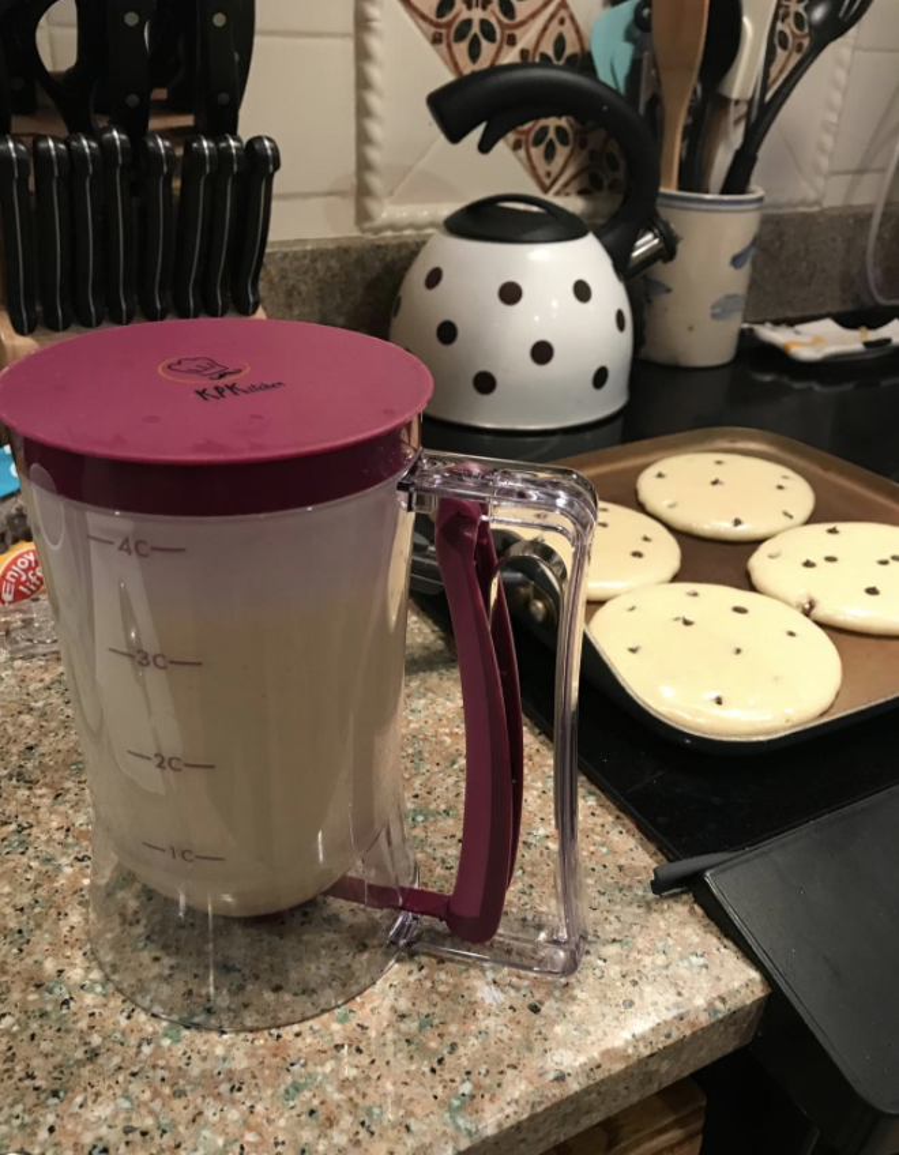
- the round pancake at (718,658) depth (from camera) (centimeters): 72
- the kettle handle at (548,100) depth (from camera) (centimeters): 87
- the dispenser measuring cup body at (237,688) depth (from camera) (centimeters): 52
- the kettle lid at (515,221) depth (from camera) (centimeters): 90
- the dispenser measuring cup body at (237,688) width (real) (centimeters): 14
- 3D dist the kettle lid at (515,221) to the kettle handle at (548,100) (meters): 0.07
